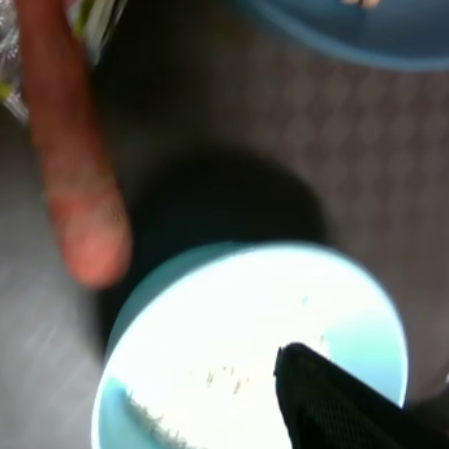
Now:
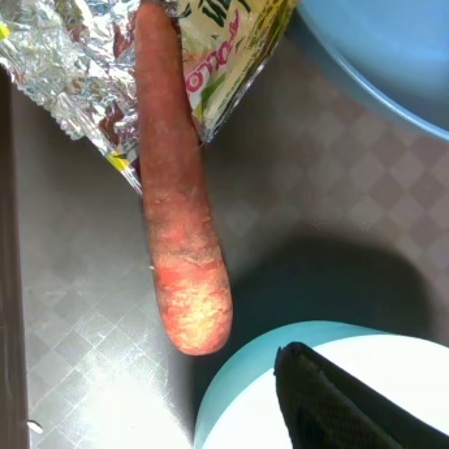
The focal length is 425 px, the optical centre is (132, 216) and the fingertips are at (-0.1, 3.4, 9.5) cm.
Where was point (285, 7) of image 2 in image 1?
out of view
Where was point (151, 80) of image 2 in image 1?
out of view
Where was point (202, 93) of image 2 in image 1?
[82, 3]
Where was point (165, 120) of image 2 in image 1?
[44, 36]
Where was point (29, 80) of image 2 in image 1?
out of view
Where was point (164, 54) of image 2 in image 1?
out of view
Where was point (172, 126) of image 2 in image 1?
[52, 43]
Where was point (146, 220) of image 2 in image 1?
[34, 150]
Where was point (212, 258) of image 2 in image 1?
[104, 186]
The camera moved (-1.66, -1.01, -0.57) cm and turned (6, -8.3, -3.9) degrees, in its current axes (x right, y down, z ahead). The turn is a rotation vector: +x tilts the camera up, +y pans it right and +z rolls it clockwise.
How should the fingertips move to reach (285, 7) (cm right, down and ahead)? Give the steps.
Match in image 1: out of view, so can't triangulate
Depth by eye ≈ 10.9 cm
Right of the camera = (x − centre x) × depth ÷ focal length = (285 − 132) × 10.9 ÷ 425 = 3.9 cm
Down from the camera = (y − centre y) × depth ÷ focal length = (7 − 216) × 10.9 ÷ 425 = -5.4 cm
Offset = (right, down, depth) − fingertips = (3.9, -5.4, 10.9) − (-0.1, 3.4, 9.5) = (4.0, -8.8, 1.4) cm
Is that point where the fingertips would close? no
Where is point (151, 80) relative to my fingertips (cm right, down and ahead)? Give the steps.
Match in image 1: out of view, so can't triangulate
Depth by eye ≈ 14.7 cm
Right of the camera = (x − centre x) × depth ÷ focal length = (151 − 132) × 14.7 ÷ 425 = 0.7 cm
Down from the camera = (y − centre y) × depth ÷ focal length = (80 − 216) × 14.7 ÷ 425 = -4.7 cm
Offset = (right, down, depth) − fingertips = (0.7, -4.7, 14.7) − (-0.1, 3.4, 9.5) = (0.8, -8.1, 5.2) cm
Is that point where the fingertips would close? no
